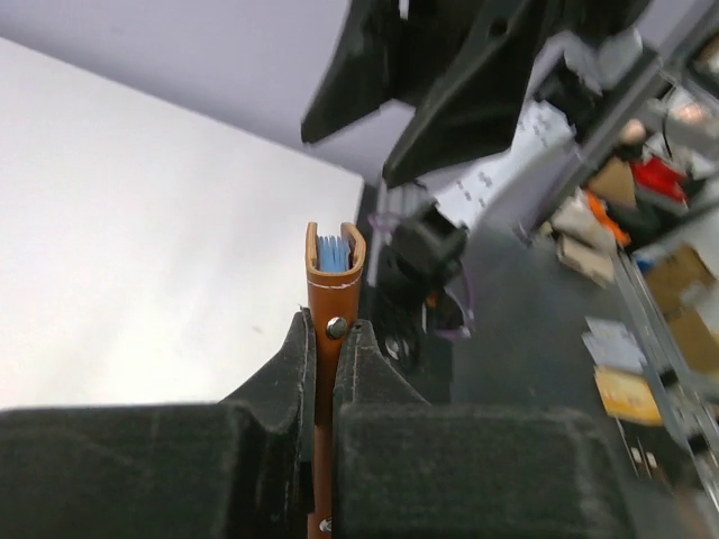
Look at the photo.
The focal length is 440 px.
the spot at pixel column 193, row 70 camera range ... 28.4 inches.
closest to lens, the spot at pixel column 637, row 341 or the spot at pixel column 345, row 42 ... The spot at pixel column 345, row 42.
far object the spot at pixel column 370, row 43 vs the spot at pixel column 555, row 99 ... The spot at pixel column 555, row 99.
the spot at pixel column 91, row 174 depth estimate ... 22.2 inches.
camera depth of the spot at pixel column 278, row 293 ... 21.5 inches.
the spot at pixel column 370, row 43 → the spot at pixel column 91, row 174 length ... 19.3 inches.
